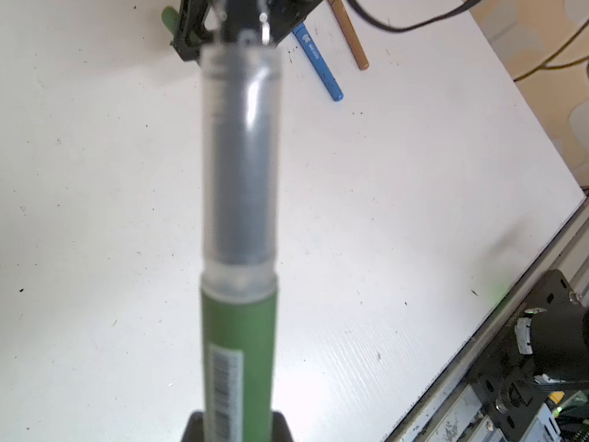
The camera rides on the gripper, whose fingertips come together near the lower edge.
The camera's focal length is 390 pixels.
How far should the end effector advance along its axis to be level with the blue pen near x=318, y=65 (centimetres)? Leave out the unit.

36.4

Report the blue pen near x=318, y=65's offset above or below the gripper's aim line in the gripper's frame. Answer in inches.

up 1.3

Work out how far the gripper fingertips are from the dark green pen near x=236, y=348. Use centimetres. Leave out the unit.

4.7

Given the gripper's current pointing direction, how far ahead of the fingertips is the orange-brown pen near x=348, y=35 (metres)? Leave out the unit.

0.412

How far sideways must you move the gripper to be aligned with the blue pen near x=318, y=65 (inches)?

right 3.5

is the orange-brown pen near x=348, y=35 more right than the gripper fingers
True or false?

true

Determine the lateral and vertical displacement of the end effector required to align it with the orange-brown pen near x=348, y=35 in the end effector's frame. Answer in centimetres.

right 13.0, up 5.6

